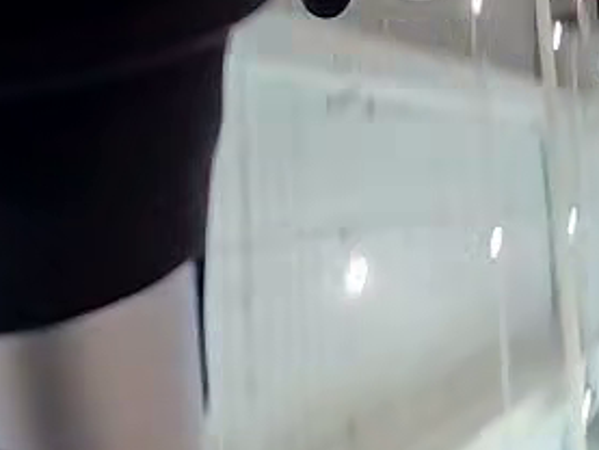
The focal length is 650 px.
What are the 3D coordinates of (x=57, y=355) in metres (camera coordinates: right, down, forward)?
(-0.021, 0.011, 0.060)

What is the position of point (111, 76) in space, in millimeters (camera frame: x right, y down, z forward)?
(-14, -11, 48)

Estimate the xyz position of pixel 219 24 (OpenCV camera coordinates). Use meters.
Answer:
(-0.006, -0.016, 0.049)

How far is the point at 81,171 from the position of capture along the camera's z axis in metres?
0.052

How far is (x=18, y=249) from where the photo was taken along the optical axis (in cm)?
5.4

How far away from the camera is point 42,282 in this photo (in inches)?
2.22

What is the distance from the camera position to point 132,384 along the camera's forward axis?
0.210ft

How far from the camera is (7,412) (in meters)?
0.063

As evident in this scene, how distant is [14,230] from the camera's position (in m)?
0.053

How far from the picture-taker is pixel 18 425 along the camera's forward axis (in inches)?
2.48

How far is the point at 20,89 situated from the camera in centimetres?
4.5

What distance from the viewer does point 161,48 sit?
4.8cm
